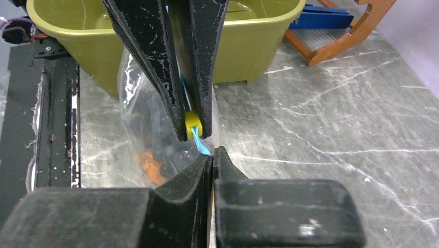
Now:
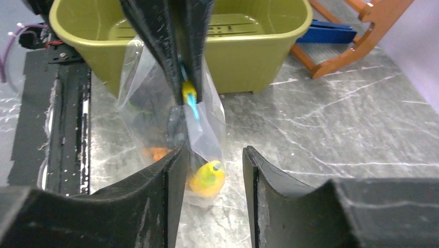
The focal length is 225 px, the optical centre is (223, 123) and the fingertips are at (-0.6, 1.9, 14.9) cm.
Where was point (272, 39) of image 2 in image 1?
[265, 23]
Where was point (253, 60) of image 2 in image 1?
[245, 47]
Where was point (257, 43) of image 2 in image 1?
[249, 28]
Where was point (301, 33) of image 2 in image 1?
[295, 16]
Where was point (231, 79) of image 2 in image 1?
[224, 68]
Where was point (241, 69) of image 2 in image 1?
[233, 57]
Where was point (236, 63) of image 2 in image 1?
[227, 51]
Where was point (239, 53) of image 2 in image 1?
[230, 39]
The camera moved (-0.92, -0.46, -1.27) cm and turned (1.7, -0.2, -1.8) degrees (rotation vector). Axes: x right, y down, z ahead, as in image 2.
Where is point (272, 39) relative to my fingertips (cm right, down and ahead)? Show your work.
In image 1: (265, 23)
Lens distortion: small
Without the rotation = (265, 23) rotated by (-1.7, 0.2, 1.8) degrees = (268, 32)
Shift in y = 32 - 39 = -7 px, too small to triangulate
Depth by eye: about 31.4 cm
Right of the camera = (x - centre x) * depth / focal length = (272 - 223) * 31.4 / 225 = 6.8 cm
Down from the camera = (y - centre y) * depth / focal length = (39 - 123) * 31.4 / 225 = -11.7 cm
From the fingertips = (right, down, depth) - fingertips = (6.8, -11.7, 31.4) - (-0.6, 1.9, 14.9) = (7.4, -13.6, 16.5) cm
Would closing now pinch that exact spot? no
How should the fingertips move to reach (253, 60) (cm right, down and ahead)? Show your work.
In image 1: (245, 47)
Lens distortion: small
Without the rotation = (245, 47) rotated by (-1.7, 0.2, 1.8) degrees = (248, 55)
Shift in x = 248 - 253 = -5 px, too small to triangulate
Depth by eye: about 35.6 cm
Right of the camera = (x - centre x) * depth / focal length = (253 - 223) * 35.6 / 225 = 4.7 cm
Down from the camera = (y - centre y) * depth / focal length = (60 - 123) * 35.6 / 225 = -10.0 cm
From the fingertips = (right, down, depth) - fingertips = (4.7, -10.0, 35.6) - (-0.6, 1.9, 14.9) = (5.3, -11.9, 20.7) cm
Would closing now pinch that exact spot? no
